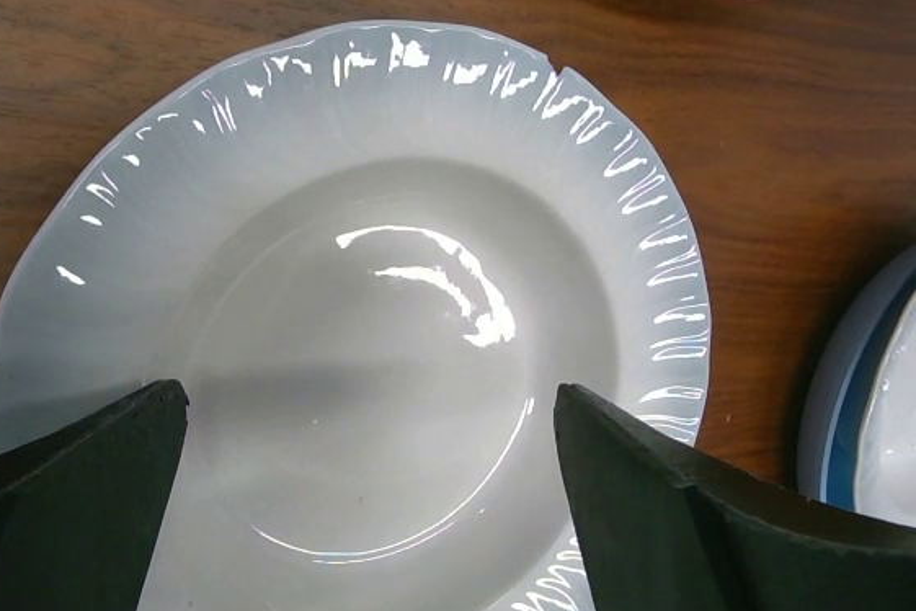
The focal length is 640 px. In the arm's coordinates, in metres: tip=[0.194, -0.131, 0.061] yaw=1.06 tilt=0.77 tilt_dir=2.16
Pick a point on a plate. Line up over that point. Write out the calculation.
Plate: at (381, 231)
Going straight down, the gripper lands at: (314, 351)
Error right in the picture ≈ 0.020 m
Error up in the picture ≈ 0.035 m
Picture right, in the arm's axes = (cos(yaw), sin(yaw)) = (cos(1.06), sin(1.06)) = (0.489, 0.872)
Picture up, in the arm's axes = (-sin(yaw), cos(yaw)) = (-0.872, 0.489)
Move = error right · picture right + error up · picture up = 0.020 · (0.489, 0.872) + 0.035 · (-0.872, 0.489) = (-0.021, 0.035) m
New position = tip + move = (0.194, -0.131) + (-0.021, 0.035) = (0.173, -0.096) m
Length of the move = √((-0.021)² + 0.035²) = 0.041 m
Lined up to begin with (within 0.02 m)? 0.041 ≥ 0.02, so no
